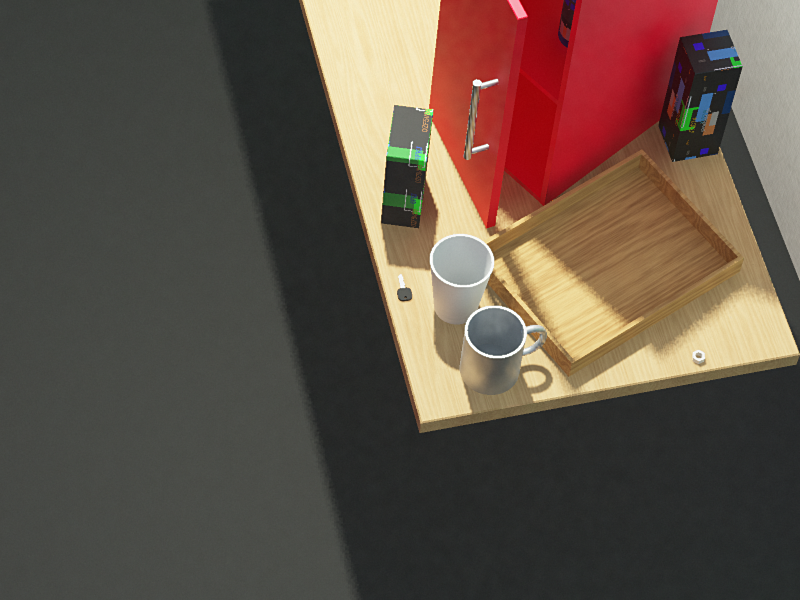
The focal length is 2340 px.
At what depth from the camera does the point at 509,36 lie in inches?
118.58

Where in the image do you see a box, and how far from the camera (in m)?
(406,166), 3.227 m

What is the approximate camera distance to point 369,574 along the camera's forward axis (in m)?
3.86

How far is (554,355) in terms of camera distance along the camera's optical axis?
3.23m

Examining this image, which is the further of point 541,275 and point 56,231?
point 56,231

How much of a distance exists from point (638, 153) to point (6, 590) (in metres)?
1.27

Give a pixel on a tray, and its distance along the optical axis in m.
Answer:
(608, 261), 3.332 m

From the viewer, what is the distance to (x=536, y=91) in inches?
137.15

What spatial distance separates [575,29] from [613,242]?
41.2cm

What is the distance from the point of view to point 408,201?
3.30 m

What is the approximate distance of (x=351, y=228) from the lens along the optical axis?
13.889 feet

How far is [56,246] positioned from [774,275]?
129.1 centimetres

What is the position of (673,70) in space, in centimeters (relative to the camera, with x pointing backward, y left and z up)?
(-335.5, -39.2, 32.9)

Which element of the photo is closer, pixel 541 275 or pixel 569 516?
pixel 541 275

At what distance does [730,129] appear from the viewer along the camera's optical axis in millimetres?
4405

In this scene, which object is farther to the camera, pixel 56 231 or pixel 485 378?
pixel 56 231

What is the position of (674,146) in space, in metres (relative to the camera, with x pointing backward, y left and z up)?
(-3.412, -0.400, 0.224)

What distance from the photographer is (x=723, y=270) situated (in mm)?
3295

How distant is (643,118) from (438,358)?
50.0 centimetres
